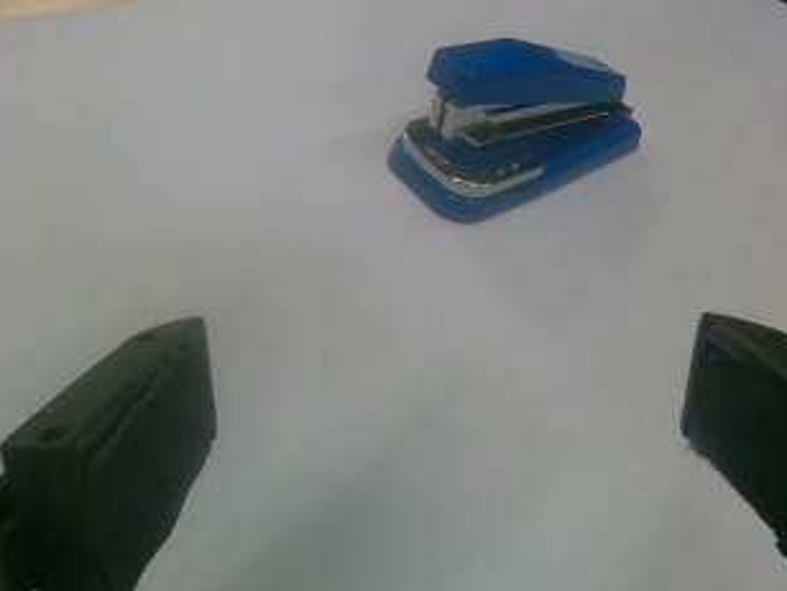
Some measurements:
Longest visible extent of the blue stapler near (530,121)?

That's around 0.110 m.

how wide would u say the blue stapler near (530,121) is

My estimate is 0.071 m.

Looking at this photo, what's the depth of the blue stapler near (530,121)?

Around 0.245 m.

